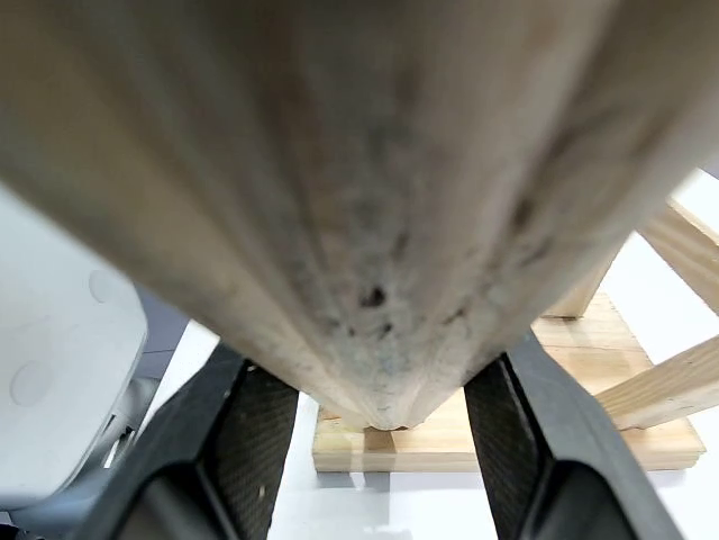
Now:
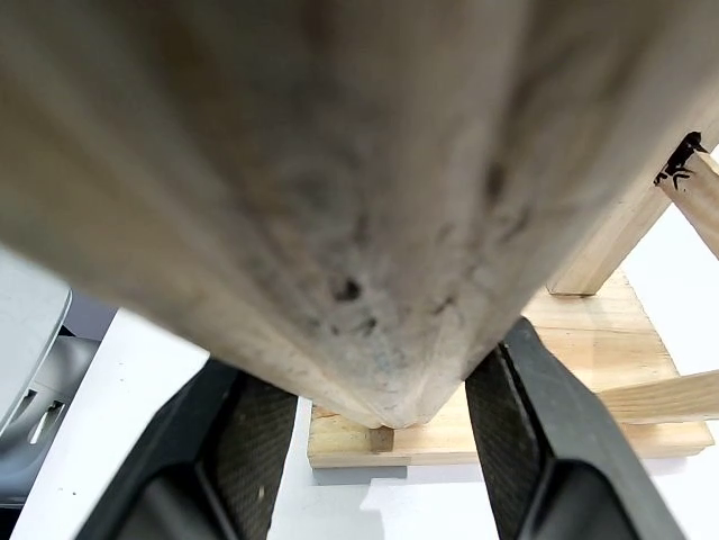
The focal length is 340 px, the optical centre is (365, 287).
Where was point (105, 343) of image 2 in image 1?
[167, 377]
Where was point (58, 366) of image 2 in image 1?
[132, 395]
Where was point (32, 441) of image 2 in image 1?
[105, 466]
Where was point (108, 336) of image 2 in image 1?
[169, 371]
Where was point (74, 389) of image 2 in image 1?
[142, 417]
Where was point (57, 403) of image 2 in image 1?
[128, 429]
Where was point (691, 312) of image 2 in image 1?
[666, 314]
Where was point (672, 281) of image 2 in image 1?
[645, 292]
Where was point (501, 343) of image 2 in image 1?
on the gripper
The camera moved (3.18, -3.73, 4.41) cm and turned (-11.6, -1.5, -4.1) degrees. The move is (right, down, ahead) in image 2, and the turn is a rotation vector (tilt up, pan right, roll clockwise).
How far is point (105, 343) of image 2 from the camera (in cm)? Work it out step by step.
Match in image 1: (167, 377)
Lens distortion: small
With the camera's turn undone = (167, 377) rotated by (11.6, 1.5, 4.1) degrees = (181, 292)
Disparity in x = 181 - 105 = 76 px
Pixels from centre = 181 - 365 = -184 px
Depth = (focal length * move right - pixels from centre * move ahead) / disparity = (340 * 3.18 - (-184) * 4.41) / 76 = (1081.2 - (-811.44)) / 76 = 1892.64 / 76 = 24.9 cm
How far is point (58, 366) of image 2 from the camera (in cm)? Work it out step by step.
Match in image 1: (132, 395)
Lens distortion: small
With the camera's turn undone = (132, 395) rotated by (11.6, 1.5, 4.1) degrees = (149, 306)
Disparity in x = 149 - 58 = 91 px
Pixels from centre = 149 - 365 = -216 px
Depth = (focal length * move right - pixels from centre * move ahead) / disparity = (340 * 3.18 - (-216) * 4.41) / 91 = (1081.2 - (-952.56)) / 91 = 2033.76 / 91 = 22.3 cm
